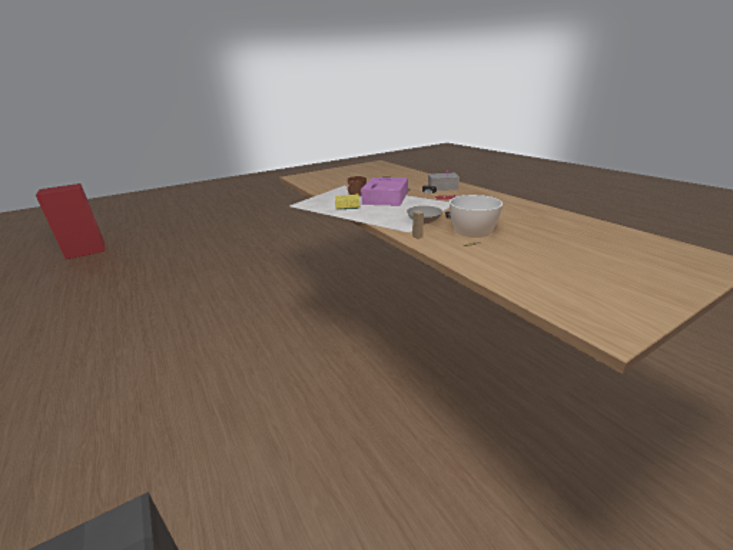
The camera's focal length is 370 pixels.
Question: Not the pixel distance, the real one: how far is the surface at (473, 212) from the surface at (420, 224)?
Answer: 16 cm

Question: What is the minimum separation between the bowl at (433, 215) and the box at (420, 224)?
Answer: 7 cm

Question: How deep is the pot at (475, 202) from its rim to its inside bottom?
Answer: 9 cm

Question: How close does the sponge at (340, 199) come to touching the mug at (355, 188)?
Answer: 8 cm

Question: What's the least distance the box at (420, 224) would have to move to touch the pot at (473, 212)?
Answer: 9 cm

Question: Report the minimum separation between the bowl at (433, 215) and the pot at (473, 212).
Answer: 5 cm

